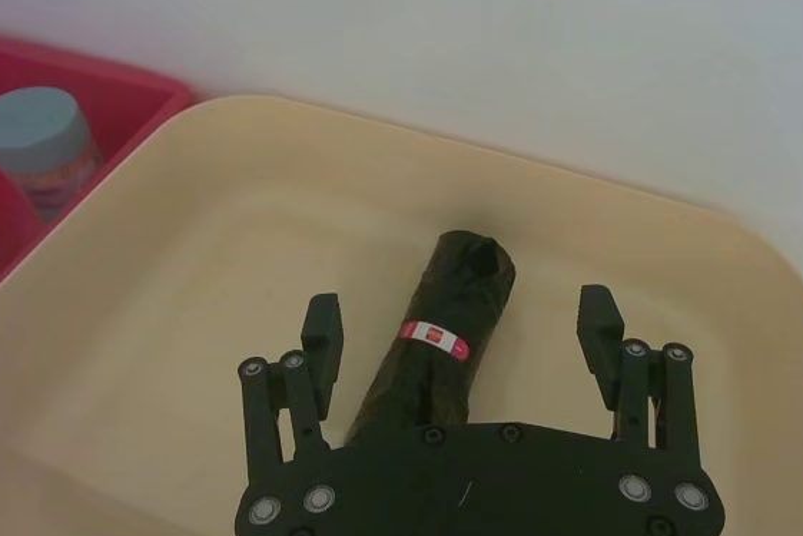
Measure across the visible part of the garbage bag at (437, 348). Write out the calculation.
Real size: about 4.3 cm
Opposite edges: (399, 331), (477, 367)
Size in pixels = sqrt((477 - 399)^2 + (367 - 331)^2) = 86 px
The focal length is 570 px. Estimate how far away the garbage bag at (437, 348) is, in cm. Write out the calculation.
Depth = focal length * real size / size in pixels = 570 * 4.3 / 86 = 28.5 cm
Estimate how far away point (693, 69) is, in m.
0.245
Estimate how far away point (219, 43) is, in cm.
33.5
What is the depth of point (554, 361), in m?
0.323
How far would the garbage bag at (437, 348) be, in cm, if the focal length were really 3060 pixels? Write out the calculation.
Depth = focal length * real size / size in pixels = 3060 * 4.3 / 86 = 153.0 cm
